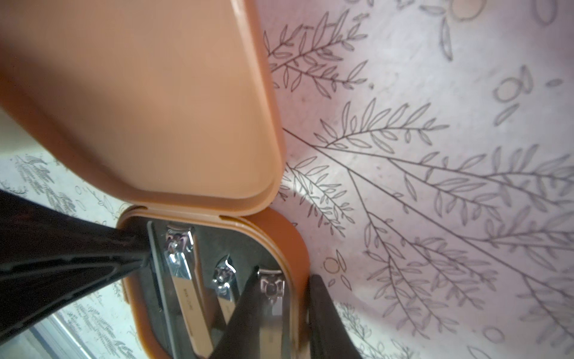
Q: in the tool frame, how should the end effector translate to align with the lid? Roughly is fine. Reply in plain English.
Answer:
52 mm left and 83 mm up to line up with the lid.
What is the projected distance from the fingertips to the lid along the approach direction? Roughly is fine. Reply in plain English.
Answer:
The lid: 13 mm.
